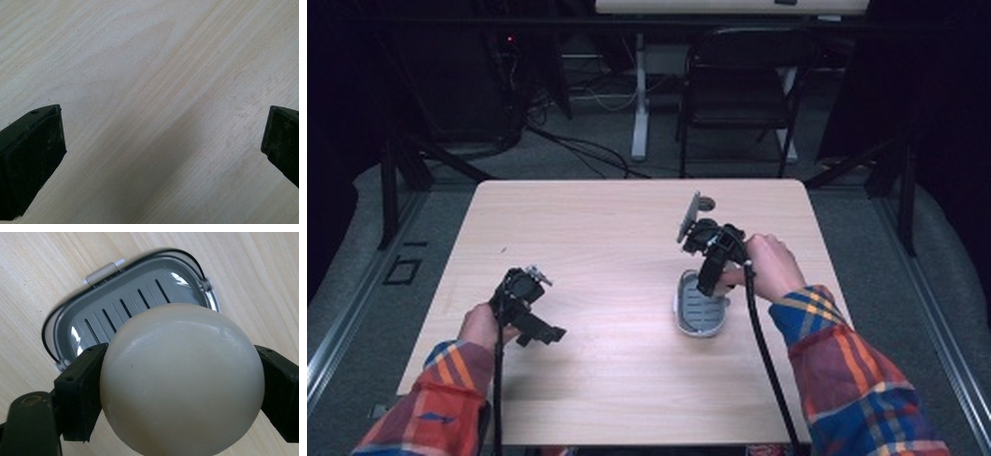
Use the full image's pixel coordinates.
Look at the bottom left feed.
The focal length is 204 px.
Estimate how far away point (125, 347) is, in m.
0.072
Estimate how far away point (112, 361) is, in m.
0.074
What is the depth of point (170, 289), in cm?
18.2
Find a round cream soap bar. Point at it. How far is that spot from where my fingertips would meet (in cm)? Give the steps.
Where the fingertips would meet: at (175, 355), depth ~ 11.2 cm
Round cream soap bar: at (181, 381), depth ~ 7.3 cm
Ahead = object depth - fingertip depth = 7.3 - 11.2 = -3.9 cm
Right of the fingertips ~ -0.1 cm
Down from the fingertips ~ 0.7 cm
Distance = sqrt(ahead**2 + right**2 + down**2) = sqrt((-3.9)**2 + (-0.1)**2 + 0.7**2) = 4.0 cm
